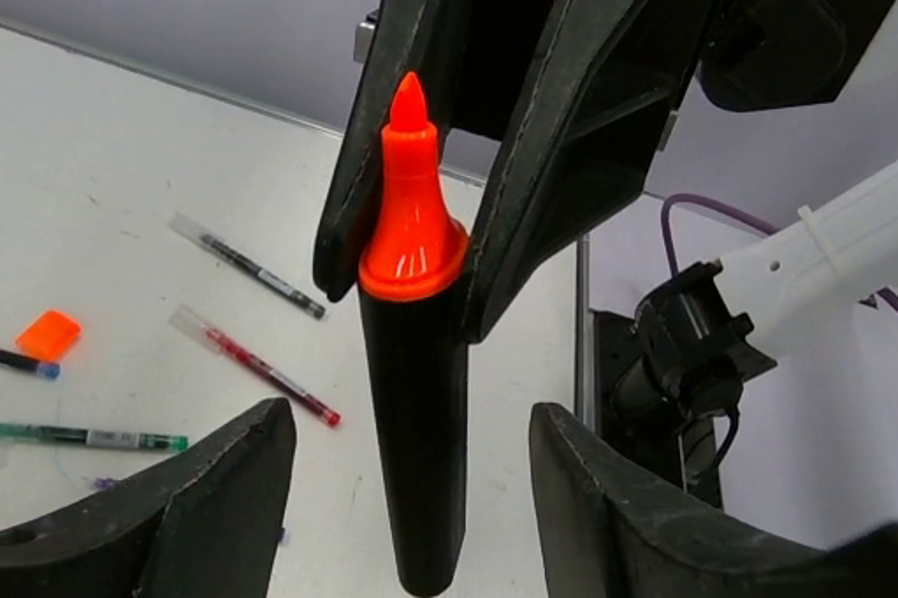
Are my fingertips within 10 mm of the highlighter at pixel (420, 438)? No.
